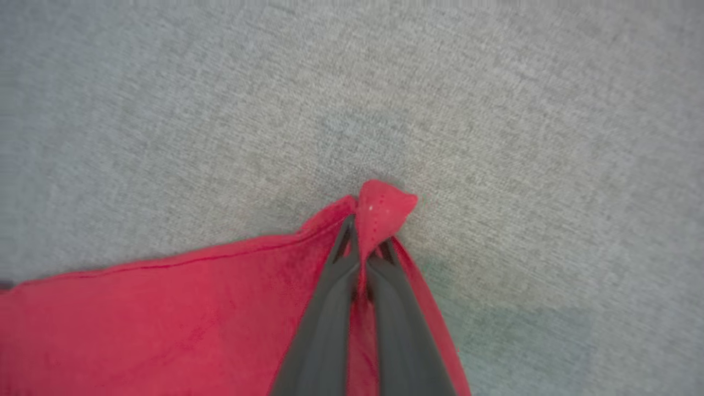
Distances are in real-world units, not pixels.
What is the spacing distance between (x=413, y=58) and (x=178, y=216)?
0.358ft

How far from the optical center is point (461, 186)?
98mm

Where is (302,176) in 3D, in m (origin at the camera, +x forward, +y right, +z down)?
(0.101, -0.018, -0.008)

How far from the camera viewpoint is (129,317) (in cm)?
10.7

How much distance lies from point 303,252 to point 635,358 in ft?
0.445

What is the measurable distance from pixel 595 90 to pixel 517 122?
1.26 inches

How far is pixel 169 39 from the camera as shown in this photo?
0.102 metres

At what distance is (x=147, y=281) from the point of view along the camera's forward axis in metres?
0.106

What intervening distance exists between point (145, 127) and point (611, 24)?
184 millimetres

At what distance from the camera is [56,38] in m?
0.106

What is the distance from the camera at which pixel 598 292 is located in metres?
0.097

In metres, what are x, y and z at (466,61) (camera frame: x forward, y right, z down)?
(0.097, 0.042, -0.049)

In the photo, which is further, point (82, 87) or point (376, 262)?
point (82, 87)

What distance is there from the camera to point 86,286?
0.355ft

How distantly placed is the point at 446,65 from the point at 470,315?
0.306ft

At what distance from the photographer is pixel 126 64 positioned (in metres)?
0.104

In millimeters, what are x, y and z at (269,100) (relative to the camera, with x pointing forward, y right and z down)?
(101, -31, -36)

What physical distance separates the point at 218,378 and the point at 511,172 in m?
0.138

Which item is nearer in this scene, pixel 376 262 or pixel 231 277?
pixel 376 262

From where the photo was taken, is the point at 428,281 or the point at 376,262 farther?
the point at 428,281

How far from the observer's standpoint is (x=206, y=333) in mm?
104
